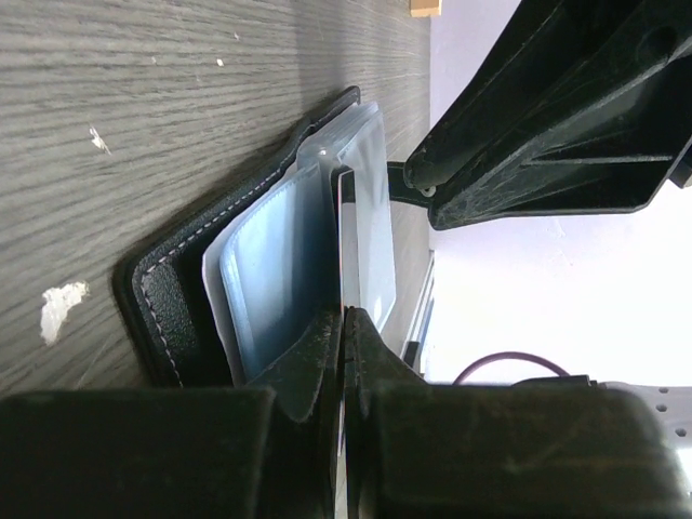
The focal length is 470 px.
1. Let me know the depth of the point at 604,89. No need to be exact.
Its depth is about 13 cm.
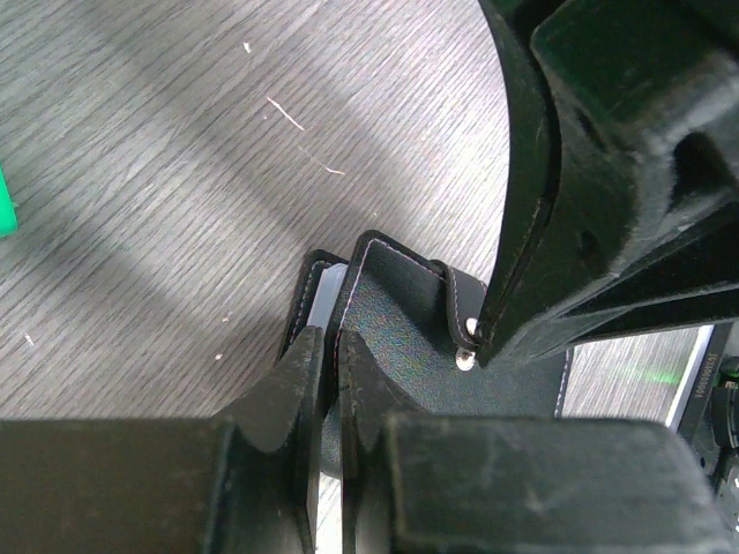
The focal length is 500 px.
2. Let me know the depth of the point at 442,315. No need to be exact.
Its depth is about 17 cm.
